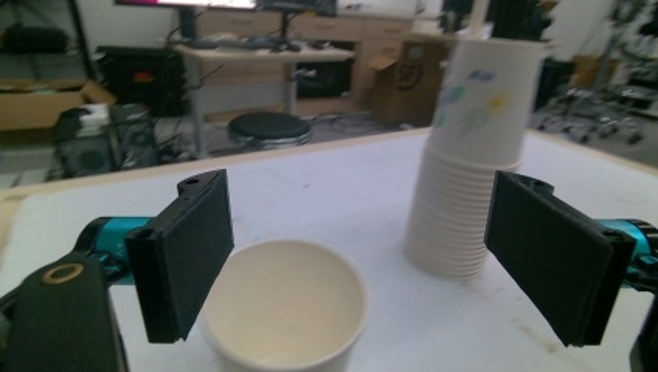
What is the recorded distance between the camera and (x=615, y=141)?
9.574 ft

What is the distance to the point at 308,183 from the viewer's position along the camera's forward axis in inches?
16.14

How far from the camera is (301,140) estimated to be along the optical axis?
1.227m

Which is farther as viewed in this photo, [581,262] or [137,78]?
[137,78]

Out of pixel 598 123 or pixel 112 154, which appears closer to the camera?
pixel 112 154

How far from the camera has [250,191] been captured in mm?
384

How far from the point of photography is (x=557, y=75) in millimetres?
3735

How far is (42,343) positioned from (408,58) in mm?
2757

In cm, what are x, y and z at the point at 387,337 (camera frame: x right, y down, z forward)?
(3.9, 10.1, 22.4)

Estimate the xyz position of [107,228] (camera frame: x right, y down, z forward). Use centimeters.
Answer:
(-5.2, 1.0, 7.9)

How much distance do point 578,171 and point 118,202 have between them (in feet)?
2.052

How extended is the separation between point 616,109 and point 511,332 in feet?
15.385

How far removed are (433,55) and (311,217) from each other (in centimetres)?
260.3

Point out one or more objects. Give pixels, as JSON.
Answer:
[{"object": "cup", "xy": [286, 309]}]

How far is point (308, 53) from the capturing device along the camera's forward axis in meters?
1.574

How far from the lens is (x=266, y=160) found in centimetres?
46.2

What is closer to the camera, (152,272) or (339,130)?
(152,272)

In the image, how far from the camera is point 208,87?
1.741 m
